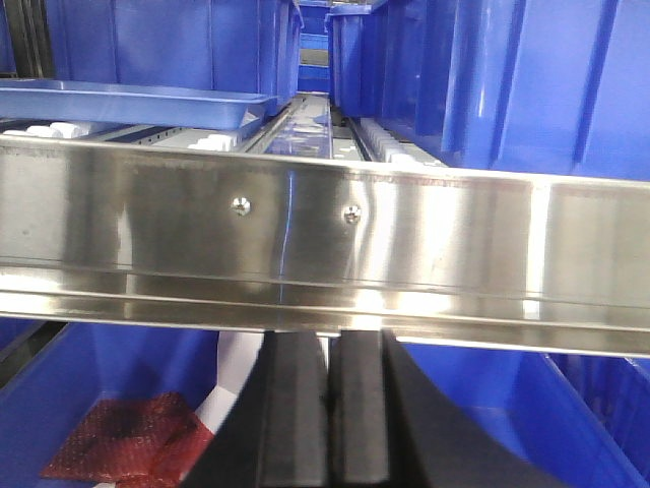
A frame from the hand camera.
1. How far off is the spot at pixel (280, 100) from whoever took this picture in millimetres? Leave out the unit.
769
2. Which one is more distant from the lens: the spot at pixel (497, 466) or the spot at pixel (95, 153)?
spot at pixel (95, 153)
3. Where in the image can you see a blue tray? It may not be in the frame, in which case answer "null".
(133, 102)
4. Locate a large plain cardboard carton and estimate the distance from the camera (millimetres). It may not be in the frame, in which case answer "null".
null
